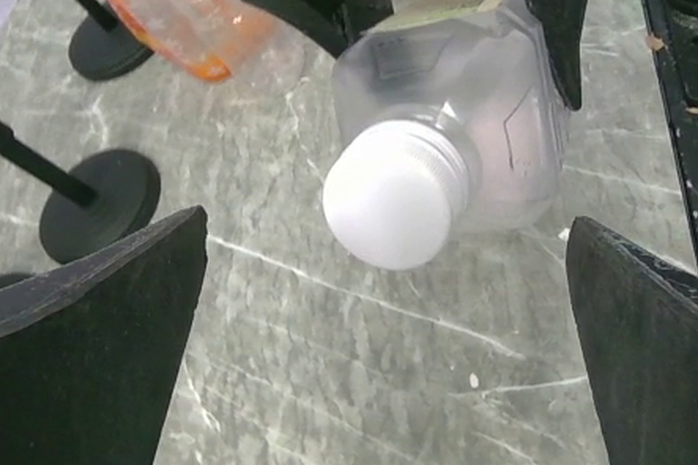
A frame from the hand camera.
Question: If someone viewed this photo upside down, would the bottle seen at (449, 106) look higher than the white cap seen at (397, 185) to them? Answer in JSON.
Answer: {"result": "no"}

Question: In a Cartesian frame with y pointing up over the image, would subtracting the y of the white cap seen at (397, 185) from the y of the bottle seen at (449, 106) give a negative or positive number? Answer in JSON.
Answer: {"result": "positive"}

